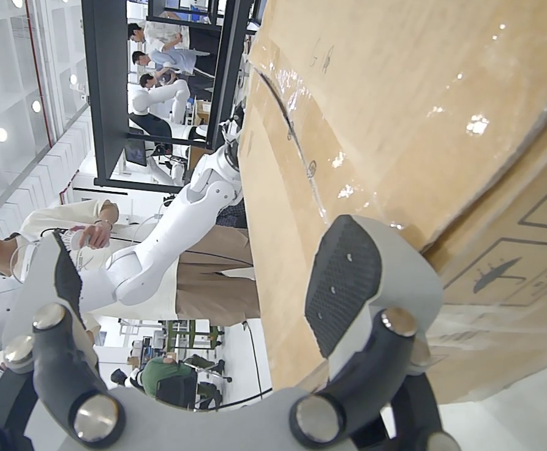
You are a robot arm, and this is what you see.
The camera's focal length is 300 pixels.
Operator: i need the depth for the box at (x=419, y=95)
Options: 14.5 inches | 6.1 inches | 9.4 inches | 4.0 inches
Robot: 4.0 inches
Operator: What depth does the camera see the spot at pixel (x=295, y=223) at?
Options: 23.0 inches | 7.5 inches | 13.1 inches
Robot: 7.5 inches
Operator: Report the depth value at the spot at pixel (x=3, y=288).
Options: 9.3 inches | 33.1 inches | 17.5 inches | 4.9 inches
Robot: 17.5 inches
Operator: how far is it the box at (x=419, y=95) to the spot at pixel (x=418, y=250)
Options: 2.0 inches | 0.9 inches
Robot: 2.0 inches
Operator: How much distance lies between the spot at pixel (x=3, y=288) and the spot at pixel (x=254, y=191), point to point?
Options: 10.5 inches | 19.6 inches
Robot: 19.6 inches
